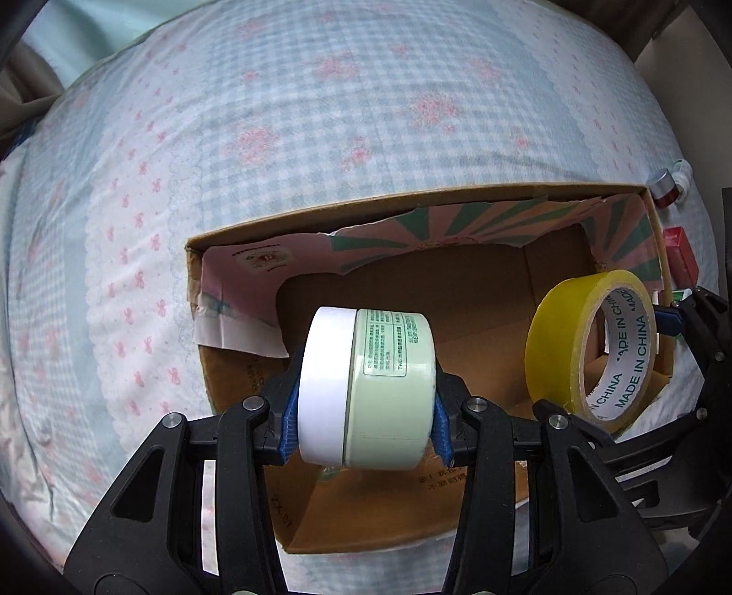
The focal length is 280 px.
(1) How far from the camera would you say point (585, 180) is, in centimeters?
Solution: 23.0 cm
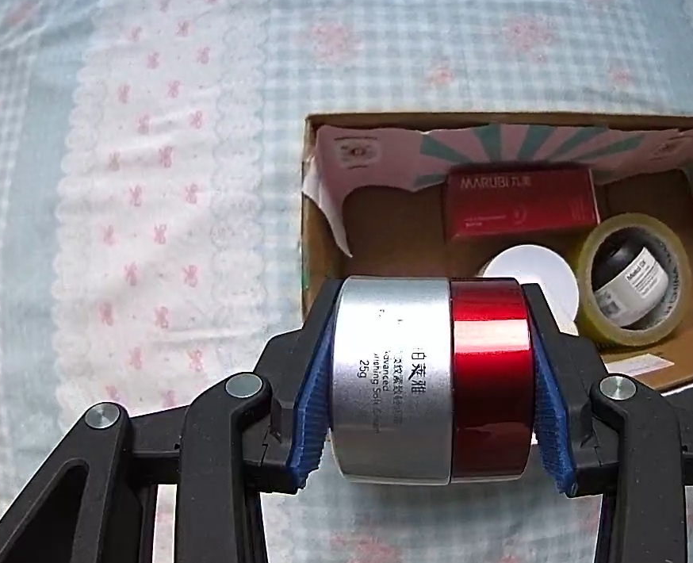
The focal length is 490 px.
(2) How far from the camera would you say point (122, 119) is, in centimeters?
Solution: 36.3 cm
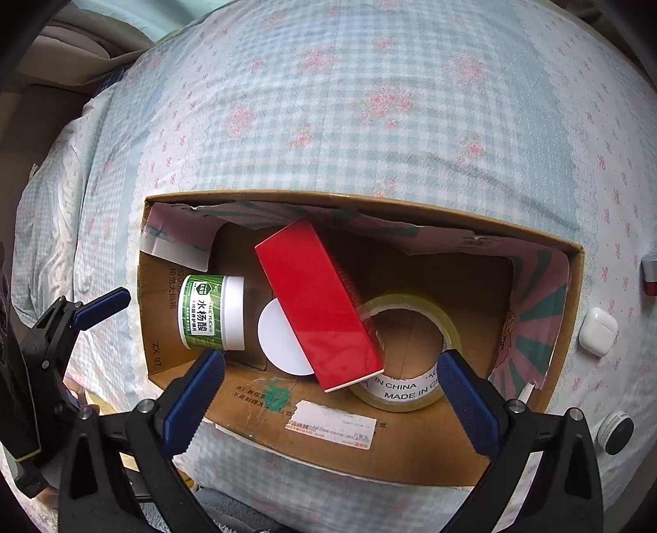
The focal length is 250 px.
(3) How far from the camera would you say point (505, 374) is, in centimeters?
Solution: 14.9 cm
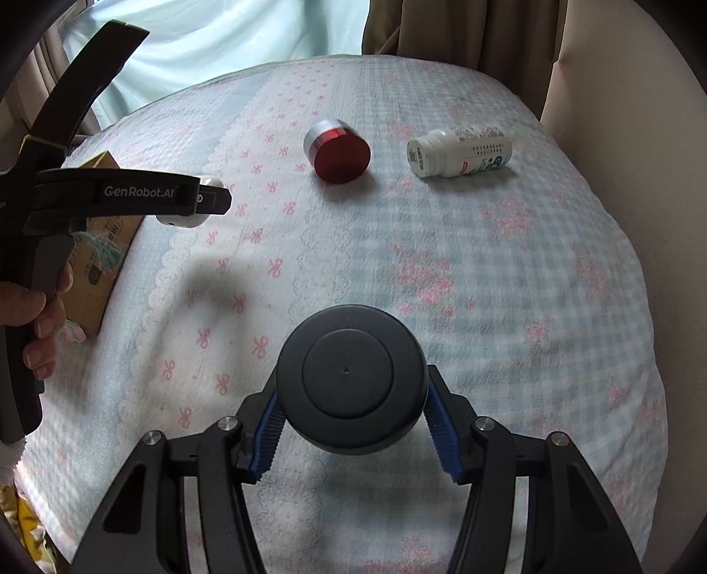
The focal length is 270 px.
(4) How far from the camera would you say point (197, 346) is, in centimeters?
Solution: 17.5 cm
